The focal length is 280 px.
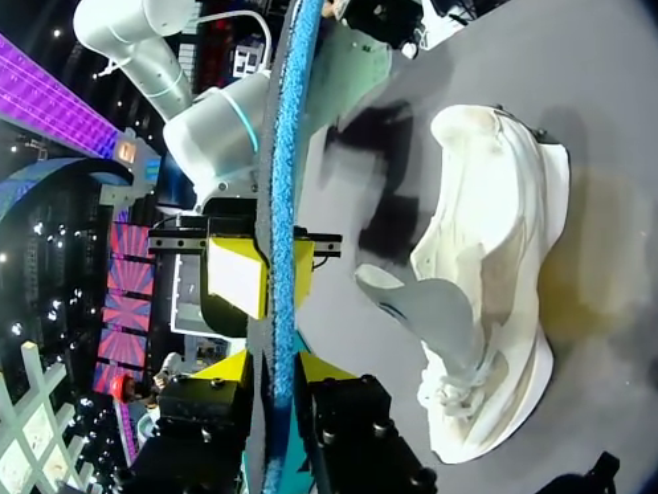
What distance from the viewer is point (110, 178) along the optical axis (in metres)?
4.49

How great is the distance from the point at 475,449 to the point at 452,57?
439 mm

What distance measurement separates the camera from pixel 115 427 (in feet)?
13.33

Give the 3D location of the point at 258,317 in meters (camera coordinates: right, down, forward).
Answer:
(-0.025, 0.025, 0.096)

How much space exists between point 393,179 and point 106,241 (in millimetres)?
6772

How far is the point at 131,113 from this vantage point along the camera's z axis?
15.654 ft

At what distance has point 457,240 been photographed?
0.663 ft

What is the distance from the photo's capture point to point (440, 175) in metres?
0.33

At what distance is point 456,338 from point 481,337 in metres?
0.02

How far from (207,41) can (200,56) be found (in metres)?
0.36

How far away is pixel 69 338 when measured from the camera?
3883 mm

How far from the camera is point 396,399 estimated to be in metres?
0.33

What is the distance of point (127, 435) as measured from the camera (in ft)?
13.47

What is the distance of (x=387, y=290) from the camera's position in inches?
5.20

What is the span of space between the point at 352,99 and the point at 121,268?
5.91 m

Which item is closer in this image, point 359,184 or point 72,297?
point 359,184

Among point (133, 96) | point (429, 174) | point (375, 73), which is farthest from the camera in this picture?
point (133, 96)

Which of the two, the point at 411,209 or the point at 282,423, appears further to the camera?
the point at 411,209

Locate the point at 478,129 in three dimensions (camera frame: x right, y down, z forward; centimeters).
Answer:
(10.1, -7.6, 15.4)

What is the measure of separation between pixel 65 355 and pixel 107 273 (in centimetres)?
226.8

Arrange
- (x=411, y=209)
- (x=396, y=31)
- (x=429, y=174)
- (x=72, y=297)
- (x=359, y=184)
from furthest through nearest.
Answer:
(x=72, y=297) > (x=396, y=31) > (x=359, y=184) > (x=411, y=209) > (x=429, y=174)

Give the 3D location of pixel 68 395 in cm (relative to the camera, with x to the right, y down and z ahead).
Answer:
(-556.4, 334.7, 343.4)

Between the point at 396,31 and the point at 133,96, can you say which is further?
the point at 133,96
